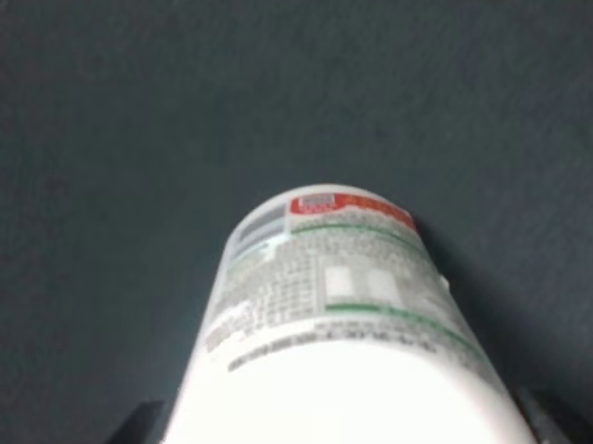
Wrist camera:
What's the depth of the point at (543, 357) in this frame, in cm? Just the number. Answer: 21.6
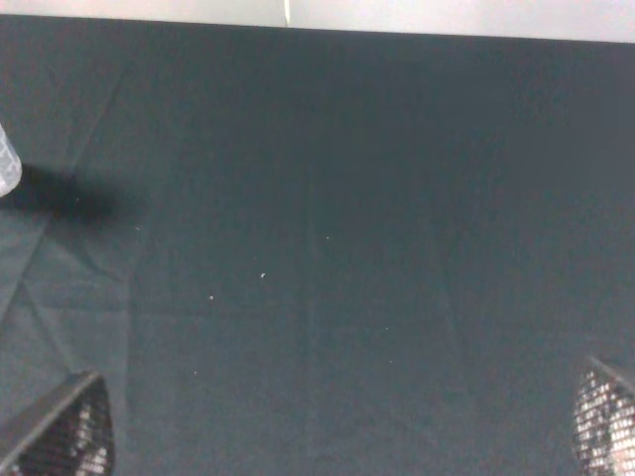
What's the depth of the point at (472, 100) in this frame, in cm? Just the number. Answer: 57.6
